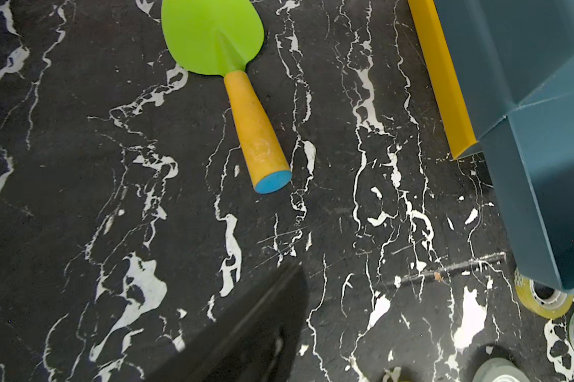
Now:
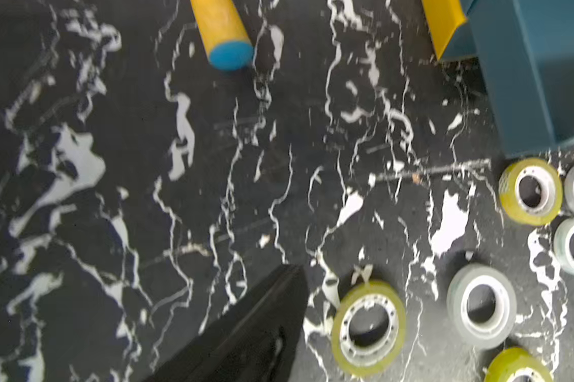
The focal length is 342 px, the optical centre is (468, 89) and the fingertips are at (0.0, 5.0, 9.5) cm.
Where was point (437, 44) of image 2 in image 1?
[452, 147]
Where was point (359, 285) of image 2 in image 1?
out of view
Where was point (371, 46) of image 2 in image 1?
[393, 150]
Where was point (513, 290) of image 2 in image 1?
out of view
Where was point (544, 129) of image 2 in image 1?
[553, 275]
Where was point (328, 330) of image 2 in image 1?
out of view
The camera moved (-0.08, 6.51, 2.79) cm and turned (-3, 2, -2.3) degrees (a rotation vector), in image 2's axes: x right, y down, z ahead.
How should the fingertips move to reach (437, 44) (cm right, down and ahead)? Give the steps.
Same point in image 1: (452, 147)
Lens distortion: small, but non-square pixels can throw off triangulation
Depth: about 27.6 cm
Right of the camera: about -2.5 cm
Down from the camera: about -3.4 cm
Offset = (right, down, depth) - fingertips = (-2.5, -3.4, 27.6) - (0.0, 5.0, 9.5) = (-2.5, -8.4, 18.1) cm
Between the fingers? no
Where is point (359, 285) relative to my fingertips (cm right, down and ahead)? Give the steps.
Same point in image 1: out of view, so can't triangulate
Depth: about 23.0 cm
Right of the camera: about -7.3 cm
Down from the camera: about 12.4 cm
Offset = (right, down, depth) - fingertips = (-7.3, 12.4, 23.0) - (0.0, 5.0, 9.5) = (-7.3, 7.4, 13.5) cm
Between the fingers? no
